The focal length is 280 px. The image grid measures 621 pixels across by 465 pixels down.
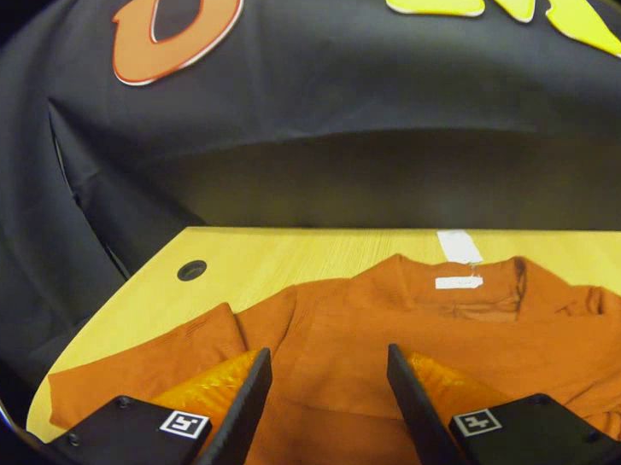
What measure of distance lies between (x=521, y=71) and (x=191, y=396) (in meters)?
0.431

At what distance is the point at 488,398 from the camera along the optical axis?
0.242ft

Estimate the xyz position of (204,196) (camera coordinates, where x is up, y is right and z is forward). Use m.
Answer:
(0.076, -0.197, 0.477)

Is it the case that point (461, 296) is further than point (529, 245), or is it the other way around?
point (529, 245)

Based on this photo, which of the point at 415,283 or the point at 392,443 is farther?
the point at 415,283

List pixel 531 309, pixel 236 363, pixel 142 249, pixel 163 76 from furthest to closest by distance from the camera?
pixel 142 249 → pixel 163 76 → pixel 531 309 → pixel 236 363

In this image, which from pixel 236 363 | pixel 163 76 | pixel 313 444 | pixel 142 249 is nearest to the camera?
pixel 236 363

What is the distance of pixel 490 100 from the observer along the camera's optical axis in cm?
23.4

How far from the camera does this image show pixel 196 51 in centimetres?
27.9

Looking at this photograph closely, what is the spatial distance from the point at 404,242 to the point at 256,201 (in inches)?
10.11

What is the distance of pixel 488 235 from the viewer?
1.212 ft

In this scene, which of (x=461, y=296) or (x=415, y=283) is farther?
(x=415, y=283)

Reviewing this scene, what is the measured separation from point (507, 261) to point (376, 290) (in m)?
0.193

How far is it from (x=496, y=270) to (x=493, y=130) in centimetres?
20.5

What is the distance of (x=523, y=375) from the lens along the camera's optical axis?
152mm

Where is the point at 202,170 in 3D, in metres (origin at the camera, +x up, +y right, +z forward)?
(0.119, -0.181, 0.423)

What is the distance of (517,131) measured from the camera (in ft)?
0.808

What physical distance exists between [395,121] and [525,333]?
310 millimetres

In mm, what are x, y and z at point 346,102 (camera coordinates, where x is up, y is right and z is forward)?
(180, 41, 296)

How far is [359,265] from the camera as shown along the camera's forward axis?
1.223 feet

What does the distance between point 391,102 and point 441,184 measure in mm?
146

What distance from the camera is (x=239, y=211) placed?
49.3 centimetres

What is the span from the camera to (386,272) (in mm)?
319
